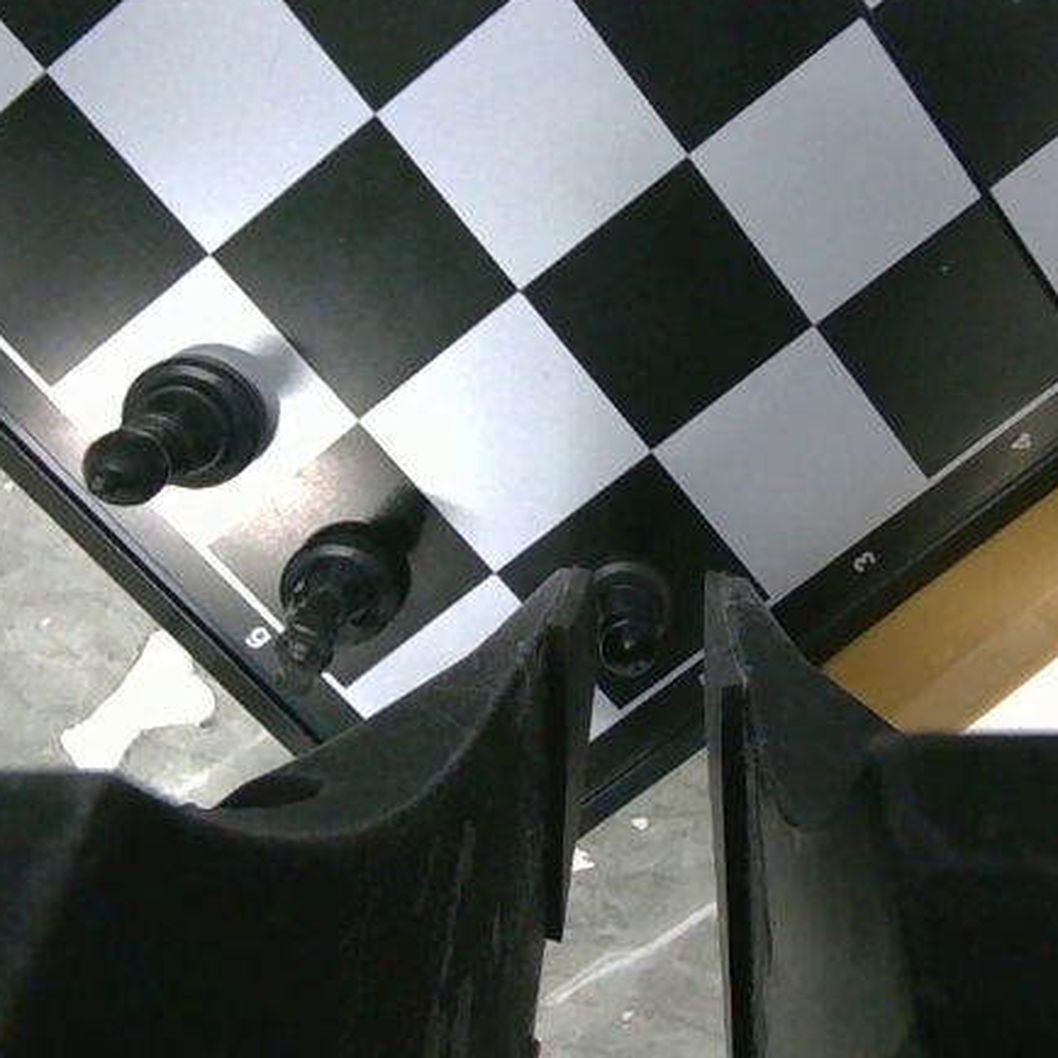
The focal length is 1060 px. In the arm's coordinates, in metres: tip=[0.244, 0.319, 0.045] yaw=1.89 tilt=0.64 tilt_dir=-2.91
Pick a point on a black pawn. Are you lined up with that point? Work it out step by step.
Black pawn: pixel (193, 435)
Going straight down, the gripper lands at: (646, 560)
Gap right in the picture ~ -0.063 m
Gap up in the picture ~ 0.024 m
Picture right, in the arm's axes = (cos(yaw), sin(yaw)) = (cos(1.89), sin(1.89)) = (-0.314, 0.949)
Picture up, in the arm's axes = (-sin(yaw), cos(yaw)) = (-0.949, -0.314)
Move = gap right * picture right + gap up * picture up = -0.063 * (-0.314, 0.949) + 0.024 * (-0.949, -0.314) = (-0.003, -0.067) m
Goal = tip + move = (0.244, 0.319) + (-0.003, -0.067) = (0.241, 0.252) m
Distance to move = sqrt((-0.003)**2 + (-0.067)**2) = 0.067 m
Lined up (within 0.02 m)? 0.067 >= 0.02, so no
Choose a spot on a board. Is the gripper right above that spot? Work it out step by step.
Board: pixel (710, 210)
Going straight down, the gripper lands at: (646, 560)
Gap right in the picture ~ 0.010 m
Gap up in the picture ~ 0.053 m
Picture right, in the arm's axes = (cos(yaw), sin(yaw)) = (cos(1.89), sin(1.89)) = (-0.314, 0.949)
Picture up, in the arm's axes = (-sin(yaw), cos(yaw)) = (-0.949, -0.314)
Move = gap right * picture right + gap up * picture up = 0.010 * (-0.314, 0.949) + 0.053 * (-0.949, -0.314) = (-0.053, -0.007) m
Goal = tip + move = (0.244, 0.319) + (-0.053, -0.007) = (0.191, 0.312) m
Distance to move = sqrt((-0.053)**2 + (-0.007)**2) = 0.053 m
Lined up (within 0.02 m)? 0.053 >= 0.02, so no
